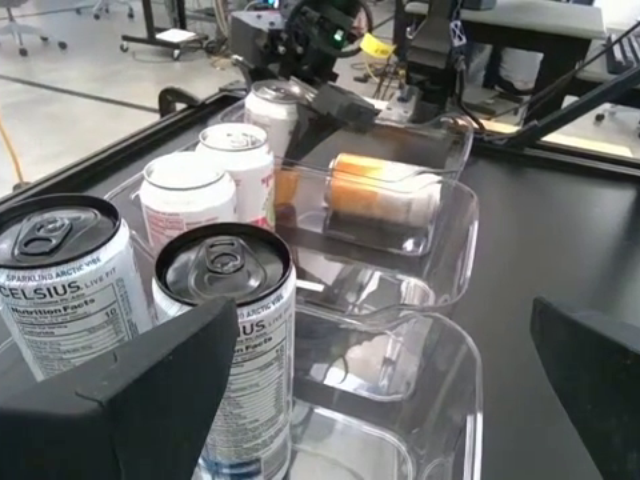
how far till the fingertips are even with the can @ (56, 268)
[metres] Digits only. 0.054
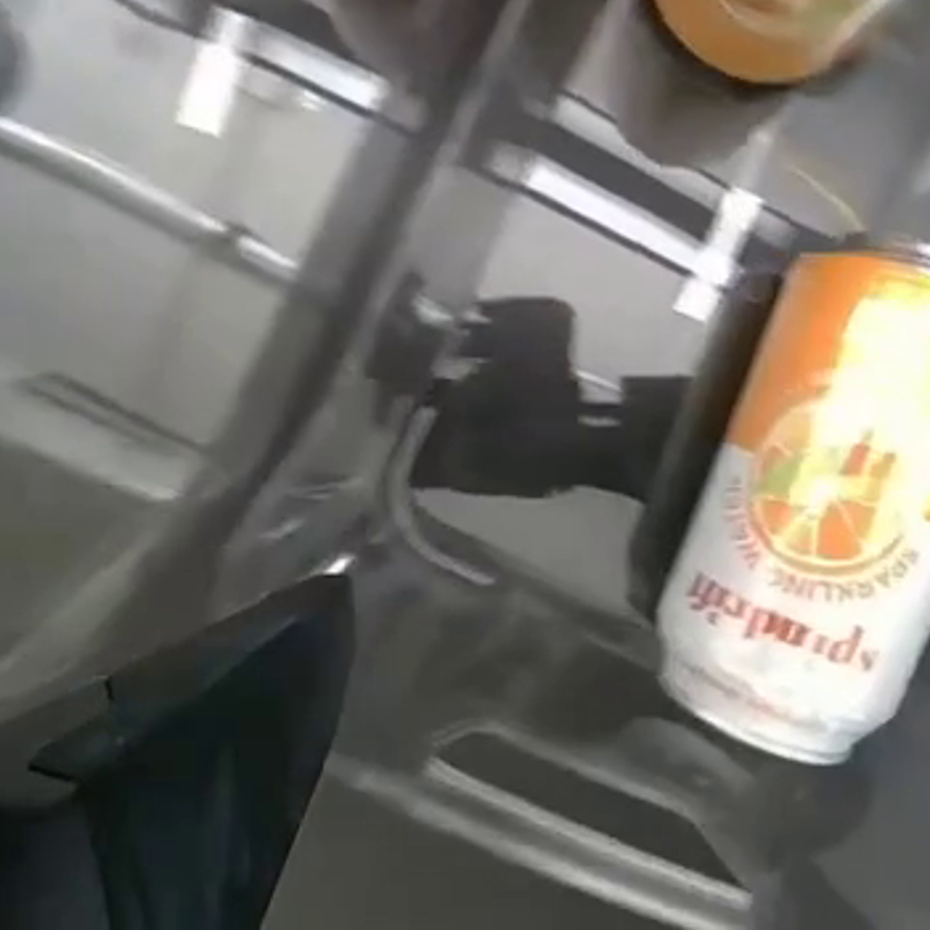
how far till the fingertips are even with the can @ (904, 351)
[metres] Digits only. 0.097
